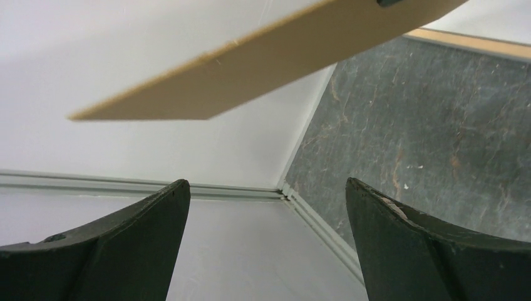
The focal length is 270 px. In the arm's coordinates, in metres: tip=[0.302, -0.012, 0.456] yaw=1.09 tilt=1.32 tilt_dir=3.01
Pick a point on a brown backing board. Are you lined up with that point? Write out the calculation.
Brown backing board: pixel (284, 51)
Where the gripper would land, going straight down: (507, 206)
Error right in the picture ≈ -0.006 m
Error up in the picture ≈ 0.096 m
Picture right, in the arm's axes = (cos(yaw), sin(yaw)) = (cos(1.09), sin(1.09)) = (0.462, 0.887)
Picture up, in the arm's axes = (-sin(yaw), cos(yaw)) = (-0.887, 0.462)
Move = error right × picture right + error up × picture up = -0.006 × (0.462, 0.887) + 0.096 × (-0.887, 0.462) = (-0.088, 0.039) m
Target = tip + move = (0.302, -0.012) + (-0.088, 0.039) = (0.214, 0.027) m
Distance to move = √((-0.088)² + 0.039²) = 0.096 m
Lined up (within 0.02 m)? 0.096 ≥ 0.02, so no
